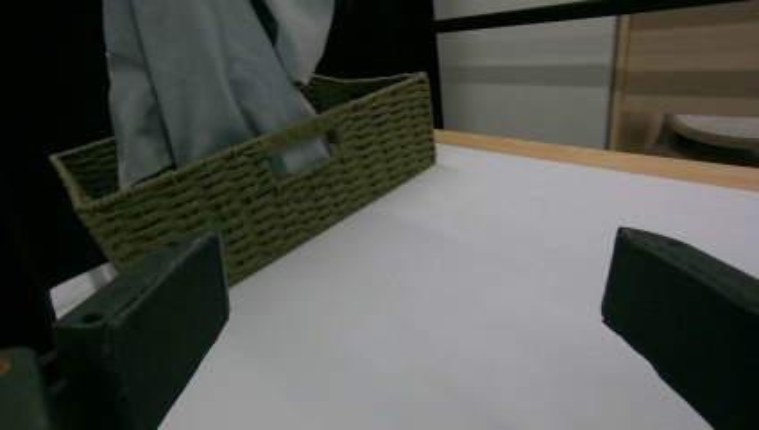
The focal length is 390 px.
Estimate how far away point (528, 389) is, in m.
0.222
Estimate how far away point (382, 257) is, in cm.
36.3
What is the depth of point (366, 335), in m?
0.281
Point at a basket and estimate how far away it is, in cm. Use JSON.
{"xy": [222, 194], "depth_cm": 34.2}
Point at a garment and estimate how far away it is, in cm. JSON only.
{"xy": [204, 92], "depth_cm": 33.6}
